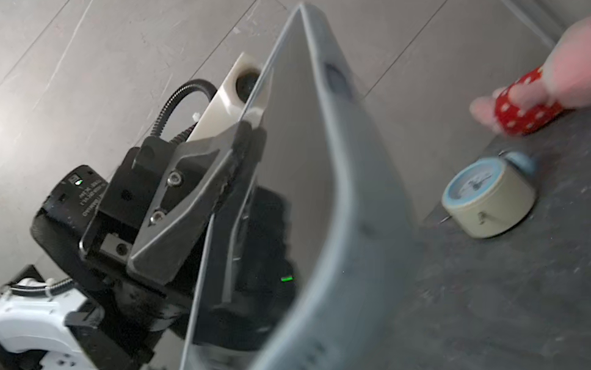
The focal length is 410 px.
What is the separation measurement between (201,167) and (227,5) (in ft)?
1.985

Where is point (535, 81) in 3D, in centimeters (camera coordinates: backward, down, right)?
(-59.2, -12.5, 29.1)

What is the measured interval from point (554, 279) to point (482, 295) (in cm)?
7.1

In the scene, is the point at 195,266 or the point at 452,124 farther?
the point at 452,124

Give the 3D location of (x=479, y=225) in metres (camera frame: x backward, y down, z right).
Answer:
(-0.553, 0.042, 0.208)

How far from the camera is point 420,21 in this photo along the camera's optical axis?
78.0 cm

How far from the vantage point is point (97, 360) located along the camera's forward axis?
28.9cm

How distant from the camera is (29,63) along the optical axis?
0.635 meters

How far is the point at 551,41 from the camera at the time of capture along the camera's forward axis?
0.818 m

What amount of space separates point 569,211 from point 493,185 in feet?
0.226

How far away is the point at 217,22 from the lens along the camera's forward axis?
0.703 metres

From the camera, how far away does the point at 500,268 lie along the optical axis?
1.694 ft

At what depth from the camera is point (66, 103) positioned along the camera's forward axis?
2.146 ft

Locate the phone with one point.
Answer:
(296, 107)

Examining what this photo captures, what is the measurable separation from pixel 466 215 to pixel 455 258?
0.062 meters

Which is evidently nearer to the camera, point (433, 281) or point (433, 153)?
point (433, 281)

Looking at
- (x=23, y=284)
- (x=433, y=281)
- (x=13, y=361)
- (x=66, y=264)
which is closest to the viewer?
(x=66, y=264)

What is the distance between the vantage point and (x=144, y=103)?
68.4cm
